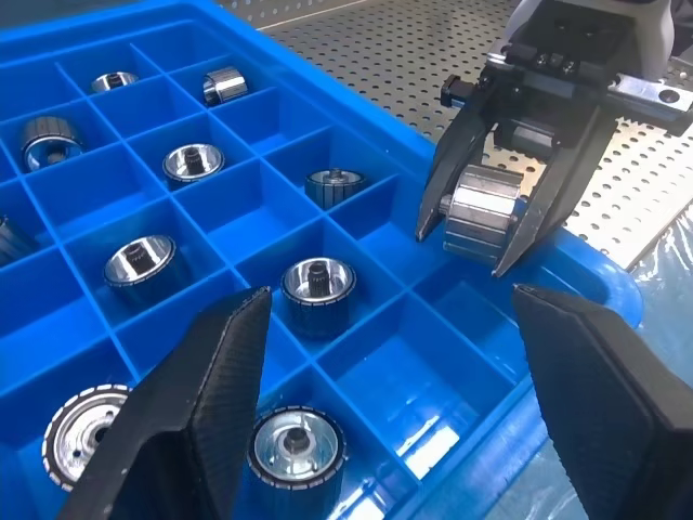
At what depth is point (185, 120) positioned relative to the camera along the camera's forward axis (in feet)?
0.820

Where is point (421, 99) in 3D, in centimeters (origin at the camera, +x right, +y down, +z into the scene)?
(6.6, -14.4, 36.8)

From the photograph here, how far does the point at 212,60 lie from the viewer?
0.964 feet

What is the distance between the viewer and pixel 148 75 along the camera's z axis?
0.977 feet

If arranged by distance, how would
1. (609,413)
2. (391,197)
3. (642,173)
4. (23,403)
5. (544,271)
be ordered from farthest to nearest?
(642,173) > (391,197) > (544,271) > (23,403) > (609,413)

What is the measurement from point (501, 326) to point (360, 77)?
28.1 centimetres

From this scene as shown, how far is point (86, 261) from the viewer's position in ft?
0.647

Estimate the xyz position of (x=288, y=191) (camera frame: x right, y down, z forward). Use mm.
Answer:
(-31, -39, 225)

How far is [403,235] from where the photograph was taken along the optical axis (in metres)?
0.239

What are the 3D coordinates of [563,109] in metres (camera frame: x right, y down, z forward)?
(0.083, -0.059, 0.160)

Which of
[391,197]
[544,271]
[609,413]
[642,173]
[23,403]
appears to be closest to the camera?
[609,413]

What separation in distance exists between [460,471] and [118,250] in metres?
0.176

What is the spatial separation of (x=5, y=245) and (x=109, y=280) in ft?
0.182

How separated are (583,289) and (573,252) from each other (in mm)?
16

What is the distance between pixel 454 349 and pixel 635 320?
2.68 inches

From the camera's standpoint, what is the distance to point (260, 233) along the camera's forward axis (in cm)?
23.9

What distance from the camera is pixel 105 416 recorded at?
146 mm

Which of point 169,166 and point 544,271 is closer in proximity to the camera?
point 544,271

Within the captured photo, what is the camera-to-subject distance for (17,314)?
0.624 ft

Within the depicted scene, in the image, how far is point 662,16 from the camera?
0.144 m

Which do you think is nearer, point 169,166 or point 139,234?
point 139,234

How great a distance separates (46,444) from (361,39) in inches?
17.35

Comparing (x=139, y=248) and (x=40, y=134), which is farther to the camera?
(x=40, y=134)
